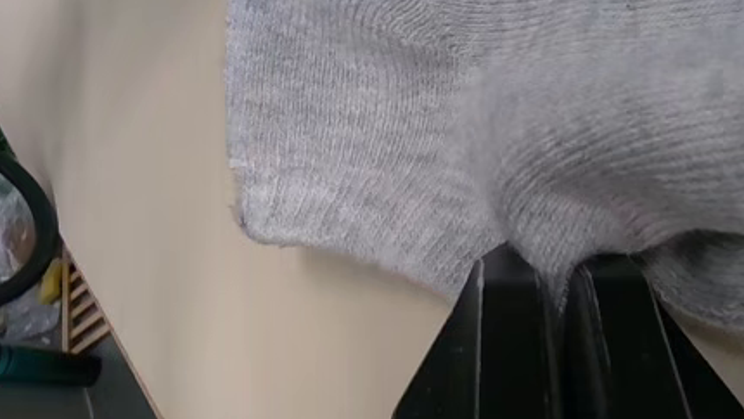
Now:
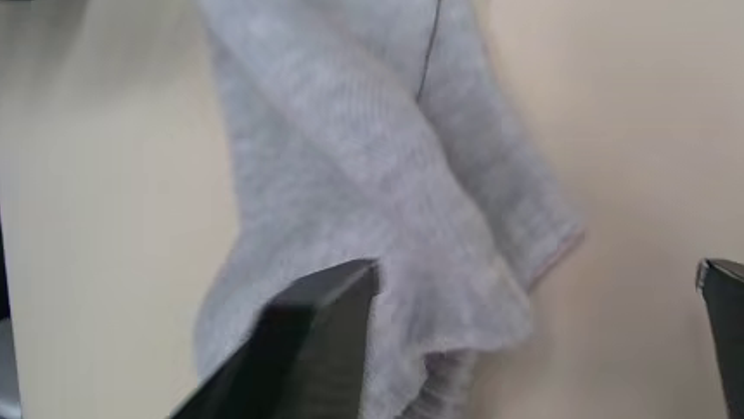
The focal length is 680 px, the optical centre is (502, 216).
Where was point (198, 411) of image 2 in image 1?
on the gripper
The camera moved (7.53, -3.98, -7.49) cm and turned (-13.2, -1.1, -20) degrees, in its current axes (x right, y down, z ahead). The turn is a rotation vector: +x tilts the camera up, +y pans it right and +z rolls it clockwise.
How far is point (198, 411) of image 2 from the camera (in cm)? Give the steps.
Match in image 1: it moves with the camera, so can't triangulate
Depth by eye ≈ 6.7 cm
